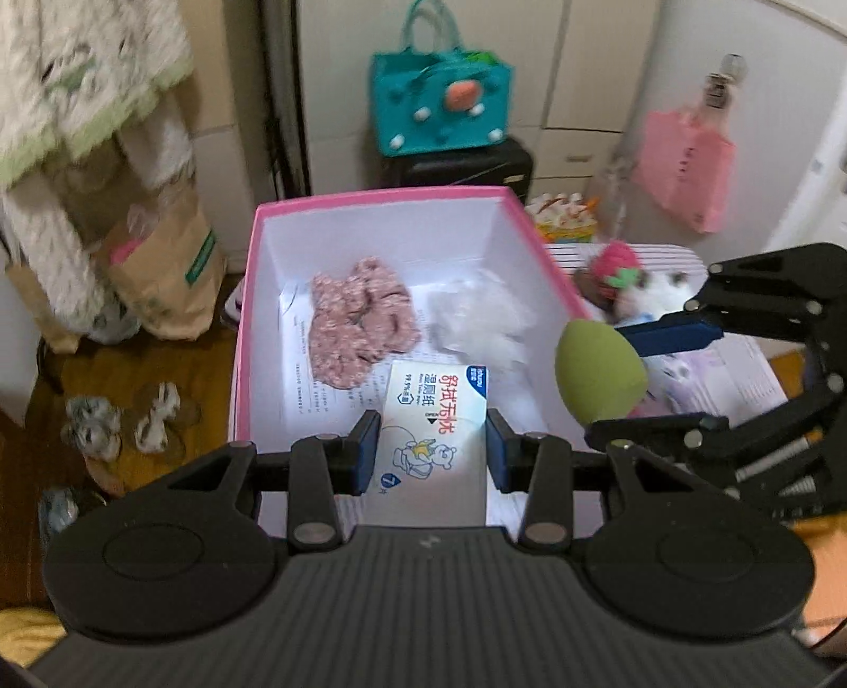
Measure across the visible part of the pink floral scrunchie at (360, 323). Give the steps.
Actual size ≈ 9.2 cm
Edge pixels: (308, 342), (411, 304)
Size in pixels = √((411 - 308)² + (342 - 304)²) = 110 px
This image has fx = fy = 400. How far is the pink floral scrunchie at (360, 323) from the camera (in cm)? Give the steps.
Depth = focal length × actual size / size in pixels = 400 × 9.2 / 110 = 33.5 cm
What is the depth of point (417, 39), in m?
0.751
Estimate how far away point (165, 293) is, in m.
0.785
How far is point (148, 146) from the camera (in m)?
0.720
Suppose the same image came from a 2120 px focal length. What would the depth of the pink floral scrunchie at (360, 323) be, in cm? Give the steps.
Depth = focal length × actual size / size in pixels = 2120 × 9.2 / 110 = 177.3 cm
